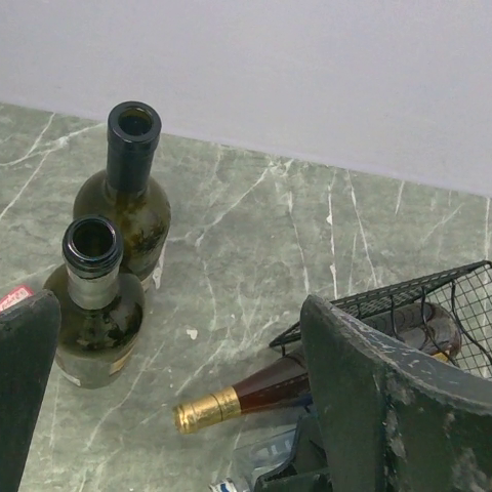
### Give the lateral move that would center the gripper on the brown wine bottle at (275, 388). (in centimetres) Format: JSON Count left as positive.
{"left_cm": -8.3}

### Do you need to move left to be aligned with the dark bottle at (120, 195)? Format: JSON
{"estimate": true}

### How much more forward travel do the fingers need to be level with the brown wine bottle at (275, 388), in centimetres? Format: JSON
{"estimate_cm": 8.8}

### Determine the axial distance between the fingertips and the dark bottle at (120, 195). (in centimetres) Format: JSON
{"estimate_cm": 12.8}

